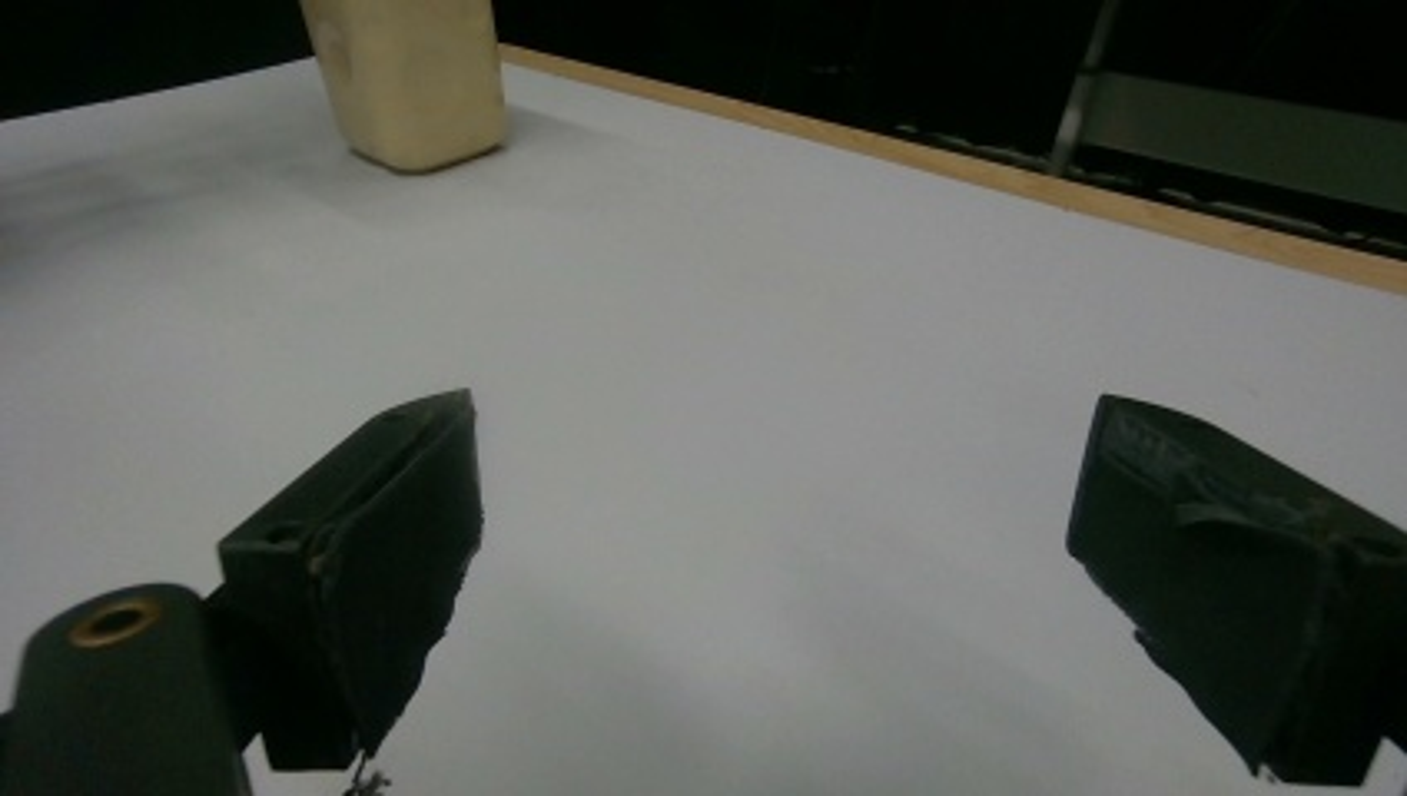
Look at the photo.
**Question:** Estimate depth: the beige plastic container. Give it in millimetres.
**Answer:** 387 millimetres

